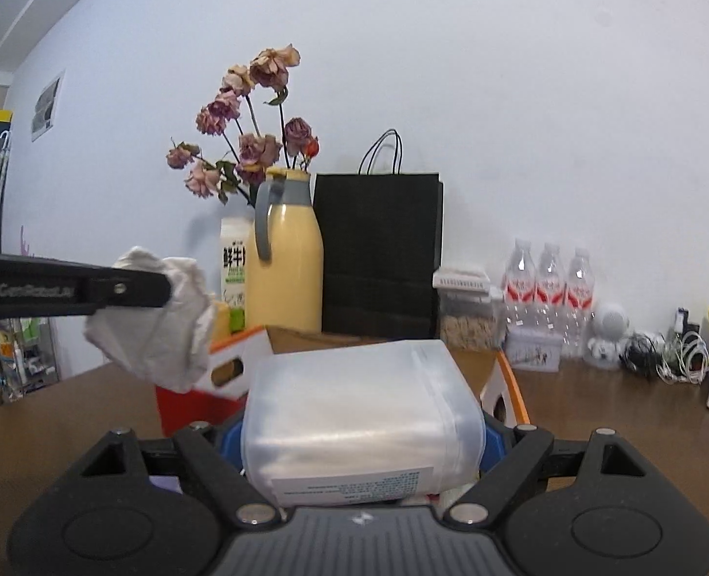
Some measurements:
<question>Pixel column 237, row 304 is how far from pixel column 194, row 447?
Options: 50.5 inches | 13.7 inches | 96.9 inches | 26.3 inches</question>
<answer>26.3 inches</answer>
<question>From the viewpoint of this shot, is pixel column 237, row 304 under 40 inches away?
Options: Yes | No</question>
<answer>Yes</answer>
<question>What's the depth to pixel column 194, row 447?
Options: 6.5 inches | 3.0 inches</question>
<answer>3.0 inches</answer>
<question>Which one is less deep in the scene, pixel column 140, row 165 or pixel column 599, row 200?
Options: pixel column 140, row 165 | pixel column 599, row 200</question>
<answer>pixel column 599, row 200</answer>
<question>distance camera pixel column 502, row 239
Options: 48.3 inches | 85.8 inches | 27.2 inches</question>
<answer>27.2 inches</answer>
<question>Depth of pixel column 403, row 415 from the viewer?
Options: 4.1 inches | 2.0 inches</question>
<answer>4.1 inches</answer>
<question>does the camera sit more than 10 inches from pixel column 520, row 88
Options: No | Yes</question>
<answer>Yes</answer>
